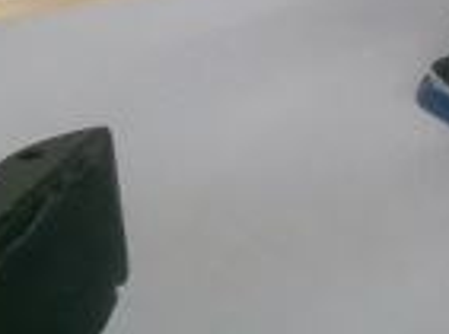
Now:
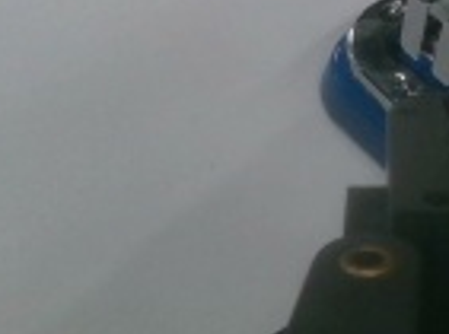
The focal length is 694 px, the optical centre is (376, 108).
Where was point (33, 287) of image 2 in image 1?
[295, 148]
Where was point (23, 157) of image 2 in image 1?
[282, 111]
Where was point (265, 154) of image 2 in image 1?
[392, 116]
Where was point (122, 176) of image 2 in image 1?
[328, 119]
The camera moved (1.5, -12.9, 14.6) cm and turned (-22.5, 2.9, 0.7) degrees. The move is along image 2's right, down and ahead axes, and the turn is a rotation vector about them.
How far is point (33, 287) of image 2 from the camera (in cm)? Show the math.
Match in image 1: (295, 148)
Lens distortion: small
Without the rotation = (295, 148) rotated by (22.5, -2.9, -0.7) degrees = (252, -133)
Disparity in y = -133 - 287 = -420 px
Pixels from centre = -133 - 108 = -241 px
Depth = (focal length * move down - pixels from centre * move ahead) / disparity = (694 * (-12.9) - (-241) * 14.6) / (-420) = (-8952.6 - (-3518.6)) / (-420) = -5434 / (-420) = 12.9 cm
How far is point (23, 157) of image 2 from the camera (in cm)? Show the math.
Match in image 1: (282, 111)
Lens distortion: small
Without the rotation = (282, 111) rotated by (22.5, -2.9, -0.7) degrees = (235, -176)
Disparity in y = -176 - 157 = -333 px
Pixels from centre = -176 - 108 = -284 px
Depth = (focal length * move down - pixels from centre * move ahead) / disparity = (694 * (-12.9) - (-284) * 14.6) / (-333) = (-8952.6 - (-4146.4)) / (-333) = -4806.2 / (-333) = 14.4 cm
